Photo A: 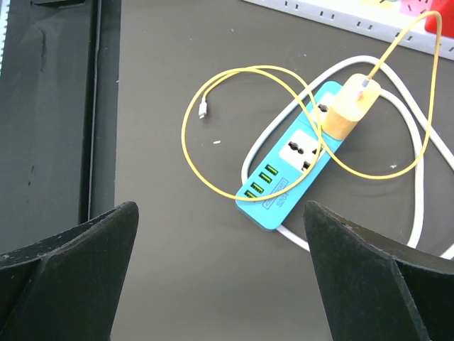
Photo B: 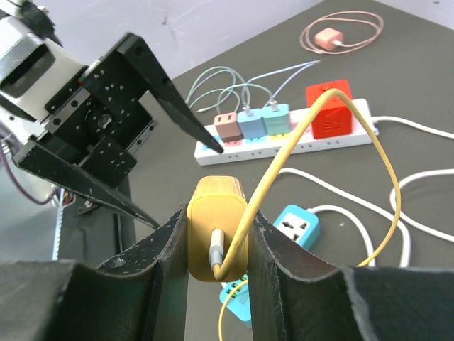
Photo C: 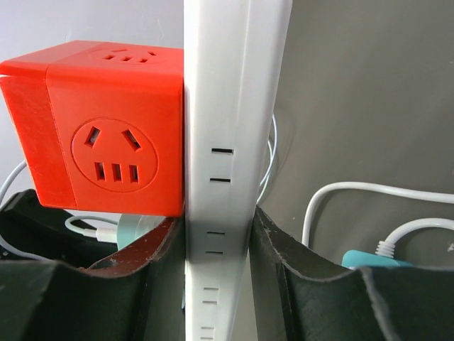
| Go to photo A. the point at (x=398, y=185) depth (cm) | 28 |
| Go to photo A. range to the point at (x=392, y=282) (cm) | 7 |
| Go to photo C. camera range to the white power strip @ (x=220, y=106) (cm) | 9 |
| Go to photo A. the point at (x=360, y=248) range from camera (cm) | 9 |
